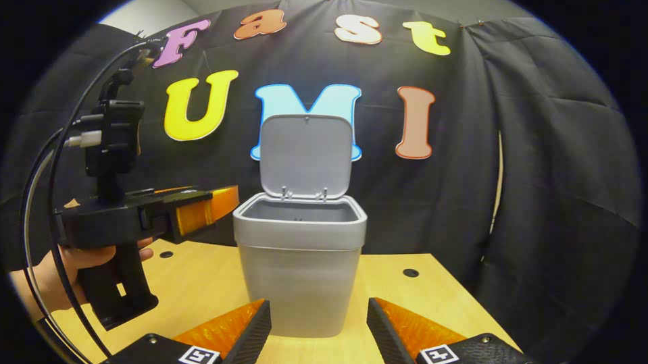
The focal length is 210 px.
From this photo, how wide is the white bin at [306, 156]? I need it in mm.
Around 184 millimetres.
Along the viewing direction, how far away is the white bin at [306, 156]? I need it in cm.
Around 44.2 centimetres.
